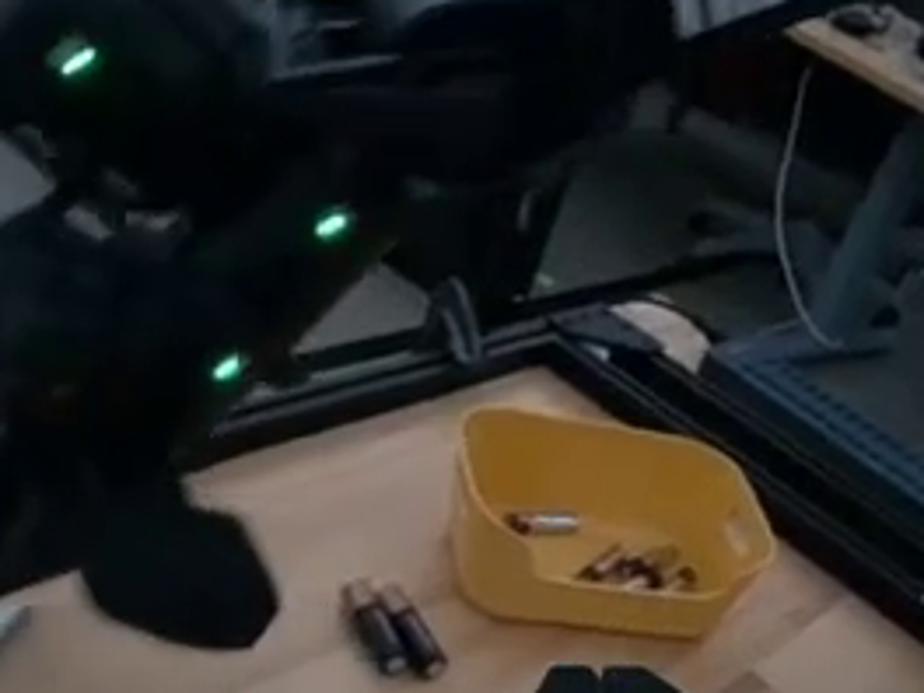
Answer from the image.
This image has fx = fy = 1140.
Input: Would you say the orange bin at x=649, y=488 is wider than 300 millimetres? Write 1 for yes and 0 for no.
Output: 0
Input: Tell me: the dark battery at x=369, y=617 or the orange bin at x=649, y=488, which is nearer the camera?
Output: The dark battery is the nearer one.
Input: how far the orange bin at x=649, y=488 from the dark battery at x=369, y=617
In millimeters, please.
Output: About 183 millimetres.
